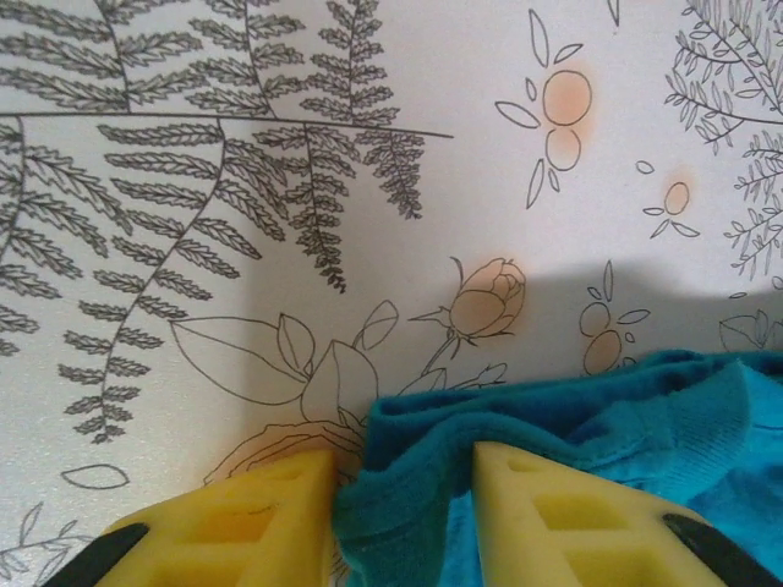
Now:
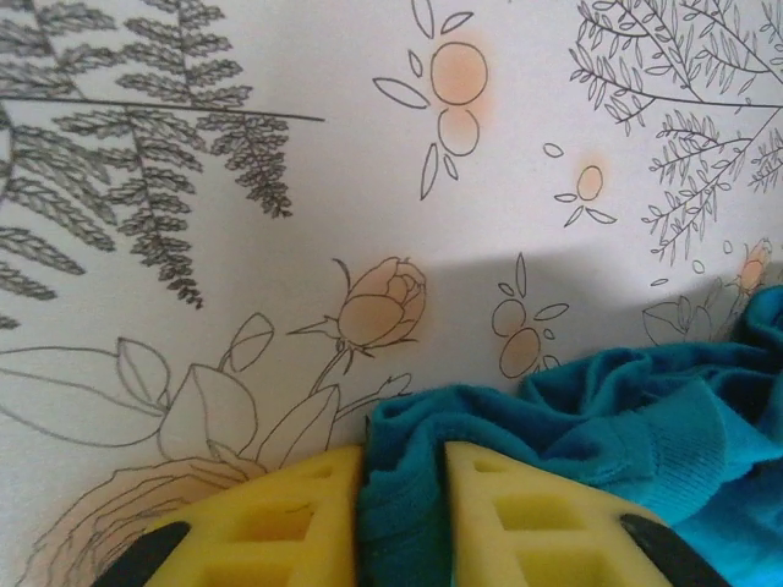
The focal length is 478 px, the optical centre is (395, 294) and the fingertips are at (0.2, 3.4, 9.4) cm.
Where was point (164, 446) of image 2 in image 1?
[304, 409]
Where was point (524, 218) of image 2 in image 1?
[614, 228]
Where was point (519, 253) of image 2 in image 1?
[608, 261]
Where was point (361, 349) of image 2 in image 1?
[467, 338]
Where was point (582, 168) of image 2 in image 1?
[671, 184]
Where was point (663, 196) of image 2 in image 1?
[746, 212]
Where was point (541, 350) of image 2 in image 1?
[621, 351]
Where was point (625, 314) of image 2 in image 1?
[703, 324]
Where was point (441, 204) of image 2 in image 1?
[543, 213]
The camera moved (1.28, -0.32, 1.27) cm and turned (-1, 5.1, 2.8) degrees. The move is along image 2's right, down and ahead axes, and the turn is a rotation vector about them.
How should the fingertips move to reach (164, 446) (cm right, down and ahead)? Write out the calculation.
In image 1: (304, 409)
Lens distortion: small
With the camera's turn undone = (304, 409) rotated by (1, -5.1, -2.8) degrees = (265, 408)
Parallax in x = 265 - 164 = 101 px
Pixels from centre = 265 - 395 = -130 px
Depth = (focal length × move right - pixels from centre × move ahead) / parallax = (478 × 1.28 - (-130) × 1.27) / 101 = (611.84 - (-165.1)) / 101 = 776.94 / 101 = 7.7 cm
Right of the camera = (x - centre x) × depth / focal length = (164 - 395) × 7.7 / 478 = -3.7 cm
Down from the camera = (y - centre y) × depth / focal length = (446 - 294) × 7.7 / 478 = 2.4 cm
Offset = (right, down, depth) - fingertips = (-3.7, 2.4, 7.7) - (0.2, 3.4, 9.4) = (-3.9, -1.0, -1.7) cm
Between the fingers? maybe
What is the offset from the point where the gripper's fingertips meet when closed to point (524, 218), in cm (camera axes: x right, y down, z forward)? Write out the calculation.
In image 1: (614, 228)
Lens distortion: small
With the camera's turn undone = (614, 228) rotated by (1, -5.1, -2.8) degrees = (561, 213)
Parallax in x = 561 - 524 = 37 px
Pixels from centre = 561 - 395 = 166 px
Depth = (focal length × move right - pixels from centre × move ahead) / parallax = (478 × 1.28 - 166 × 1.27) / 37 = (611.84 - 210.82) / 37 = 401.02 / 37 = 10.8 cm
Right of the camera = (x - centre x) × depth / focal length = (524 - 395) × 10.8 / 478 = 2.9 cm
Down from the camera = (y - centre y) × depth / focal length = (218 - 294) × 10.8 / 478 = -1.7 cm
Offset = (right, down, depth) - fingertips = (2.9, -1.7, 10.8) - (0.2, 3.4, 9.4) = (2.7, -5.1, 1.4) cm
Between the fingers? no
